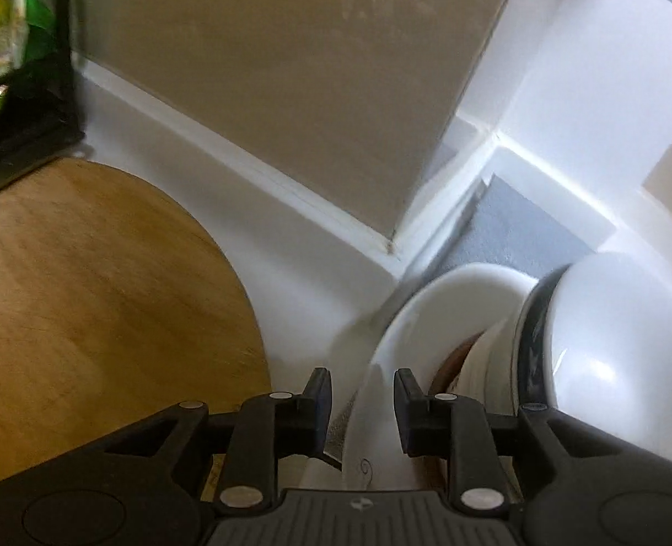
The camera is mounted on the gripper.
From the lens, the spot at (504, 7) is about 118 millimetres away.
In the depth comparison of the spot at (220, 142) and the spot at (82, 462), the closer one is the spot at (82, 462).
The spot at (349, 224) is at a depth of 219 millimetres.
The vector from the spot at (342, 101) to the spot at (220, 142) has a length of 94 millimetres.
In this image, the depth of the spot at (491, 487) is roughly 61 millimetres.
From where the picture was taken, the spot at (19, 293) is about 179 millimetres away.
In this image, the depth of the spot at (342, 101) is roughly 182 millimetres.
